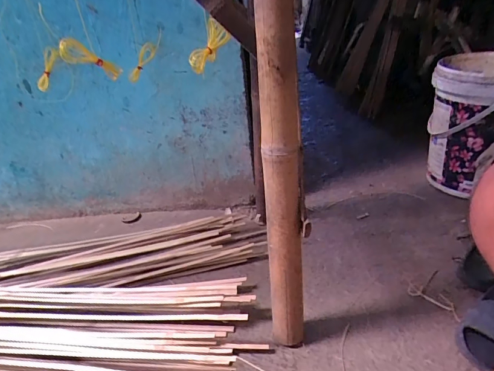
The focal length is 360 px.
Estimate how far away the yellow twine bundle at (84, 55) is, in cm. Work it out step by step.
Endpoints: (59, 42), (116, 79)
Physical span ≈ 10.0 cm
Span in pixels = √((116 - 59)² + (79 - 42)²) = 68 px
Depth = focal length × physical span / span in pixels = 360 × 10.0 / 68 = 52.9 cm
